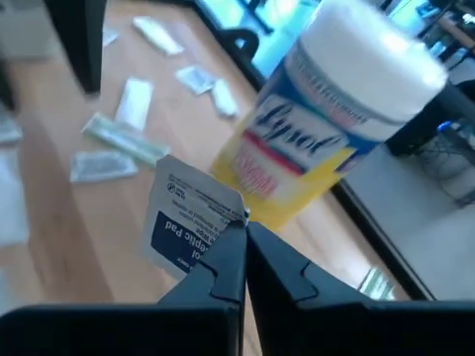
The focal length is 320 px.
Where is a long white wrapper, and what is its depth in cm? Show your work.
Position in the image: (131, 114)
Edge pixels: (121, 99), (149, 107)
Span in pixels = √((149 - 121)² + (107 - 99)²) = 29 px
Physical span ≈ 3.3 cm
Depth = focal length × physical span / span in pixels = 320 × 3.3 / 29 = 36.4 cm
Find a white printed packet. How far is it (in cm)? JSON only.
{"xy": [195, 206], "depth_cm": 11.7}
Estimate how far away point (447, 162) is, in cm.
296.1
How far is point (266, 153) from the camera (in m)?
0.264
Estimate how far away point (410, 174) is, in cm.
273.1
